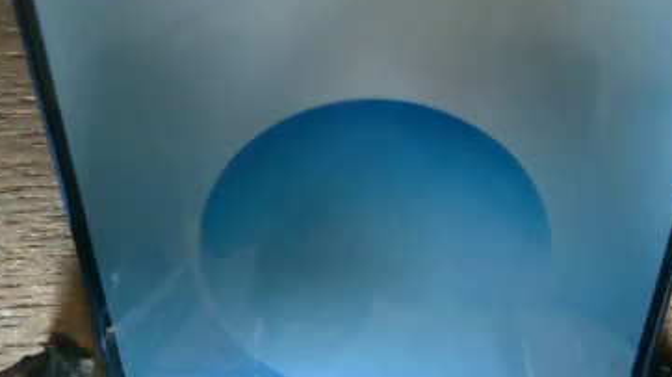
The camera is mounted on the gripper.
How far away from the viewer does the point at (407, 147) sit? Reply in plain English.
The distance between the lens and the point at (407, 147) is 0.071 meters.
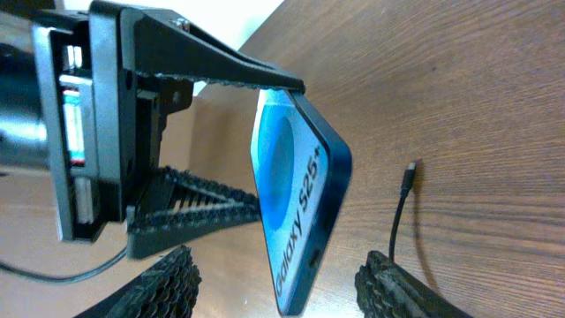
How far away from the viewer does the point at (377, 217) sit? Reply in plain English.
The distance between the lens and the point at (377, 217) is 0.286 meters.
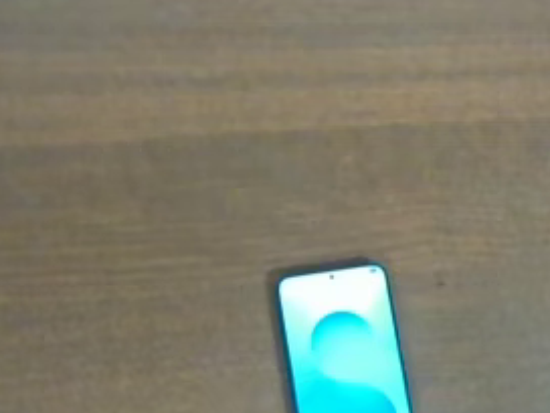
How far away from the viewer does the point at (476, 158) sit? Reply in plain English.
The distance between the lens and the point at (476, 158) is 0.477 meters.
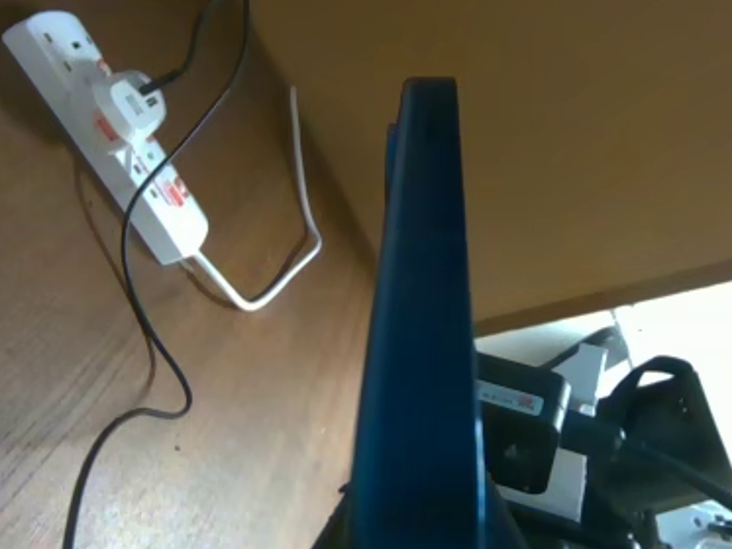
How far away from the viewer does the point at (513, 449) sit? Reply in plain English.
The distance between the lens and the point at (513, 449) is 0.218 meters.
